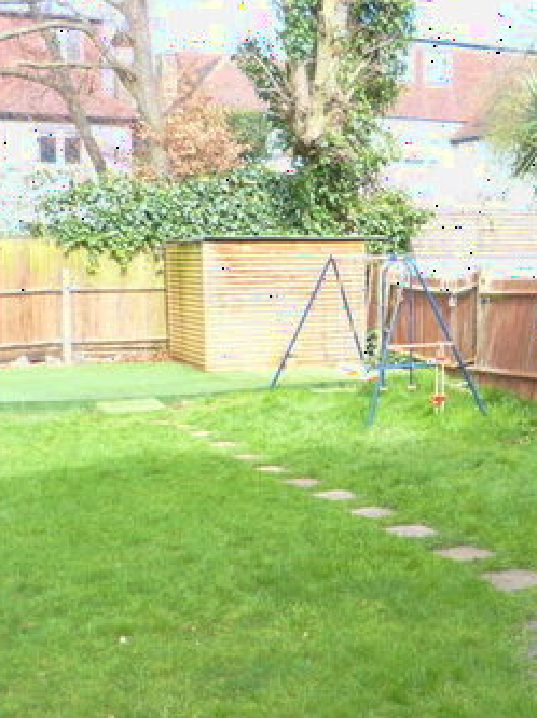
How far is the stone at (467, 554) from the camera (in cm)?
640.8
